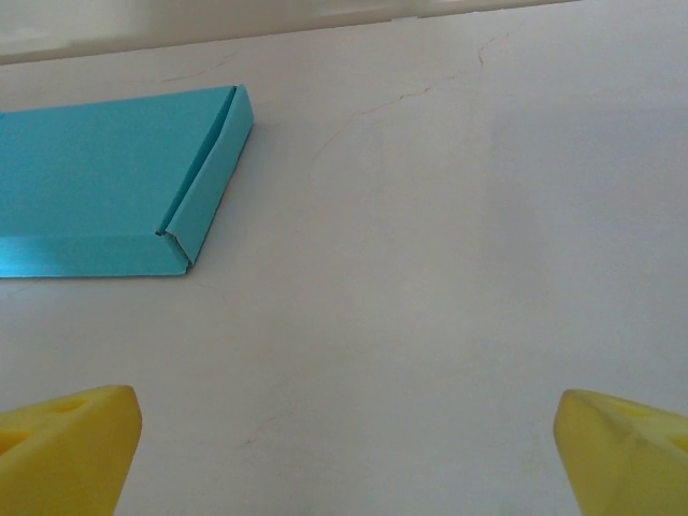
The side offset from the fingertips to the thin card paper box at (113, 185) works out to 128mm to the left.
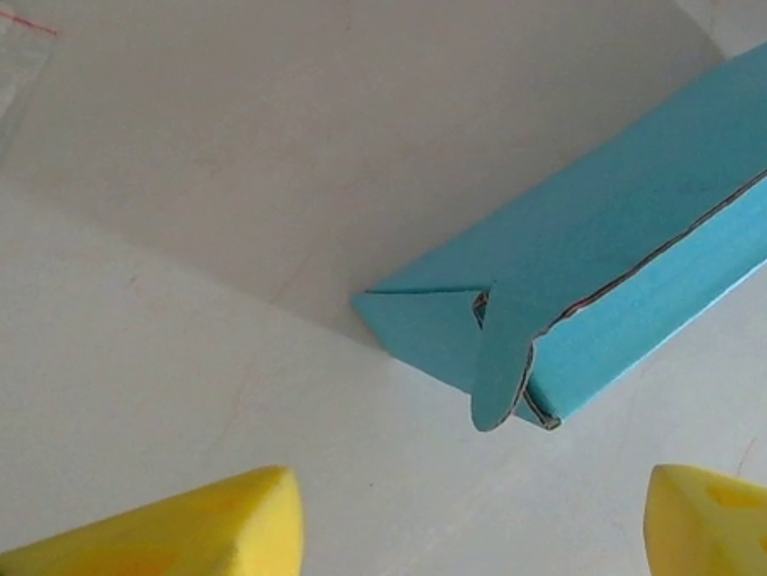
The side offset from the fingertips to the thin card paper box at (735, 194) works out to 48mm to the right.
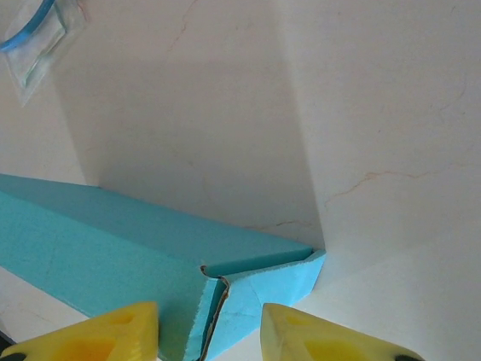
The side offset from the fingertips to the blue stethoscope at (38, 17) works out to 160mm to the left.
